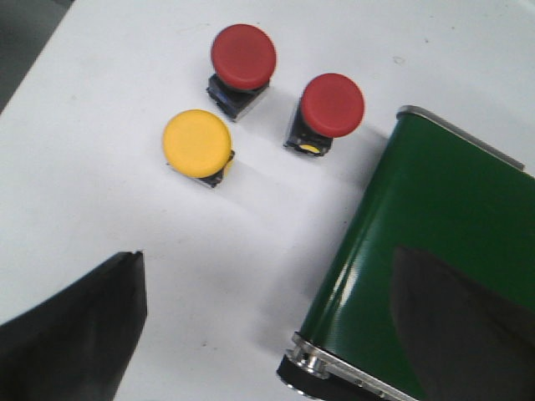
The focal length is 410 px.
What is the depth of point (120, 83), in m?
0.302
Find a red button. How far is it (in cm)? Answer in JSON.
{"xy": [244, 58], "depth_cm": 23.9}
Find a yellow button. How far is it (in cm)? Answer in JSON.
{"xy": [196, 141], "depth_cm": 22.9}
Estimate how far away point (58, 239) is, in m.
0.284
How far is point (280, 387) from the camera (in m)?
0.292
